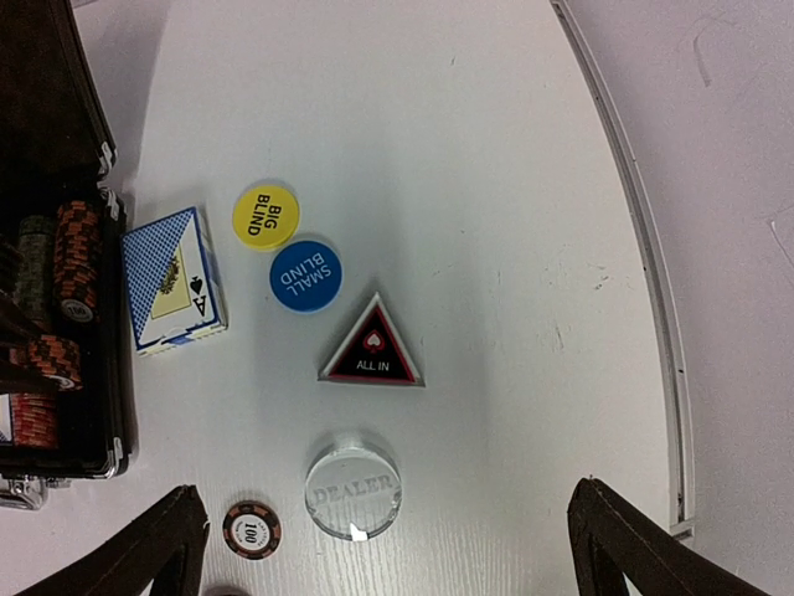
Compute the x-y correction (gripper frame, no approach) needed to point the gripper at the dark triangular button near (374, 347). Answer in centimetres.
Left 0.7 centimetres; down 6.4 centimetres.
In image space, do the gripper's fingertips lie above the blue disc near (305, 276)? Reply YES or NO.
NO.
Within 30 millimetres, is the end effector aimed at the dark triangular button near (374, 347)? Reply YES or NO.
NO.
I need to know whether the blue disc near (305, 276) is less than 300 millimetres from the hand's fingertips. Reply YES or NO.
YES.
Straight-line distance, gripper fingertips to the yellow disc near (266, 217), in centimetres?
24.8 centimetres.
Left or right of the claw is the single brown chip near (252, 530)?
Left.
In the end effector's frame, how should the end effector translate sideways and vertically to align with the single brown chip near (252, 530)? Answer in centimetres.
Left 8.8 centimetres; down 15.8 centimetres.
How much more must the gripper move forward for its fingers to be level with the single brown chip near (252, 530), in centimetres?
9.1 centimetres.
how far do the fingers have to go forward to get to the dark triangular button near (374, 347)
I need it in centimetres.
17.4 centimetres.
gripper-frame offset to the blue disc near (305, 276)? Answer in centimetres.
Left 5.3 centimetres; down 2.6 centimetres; forward 20.5 centimetres.
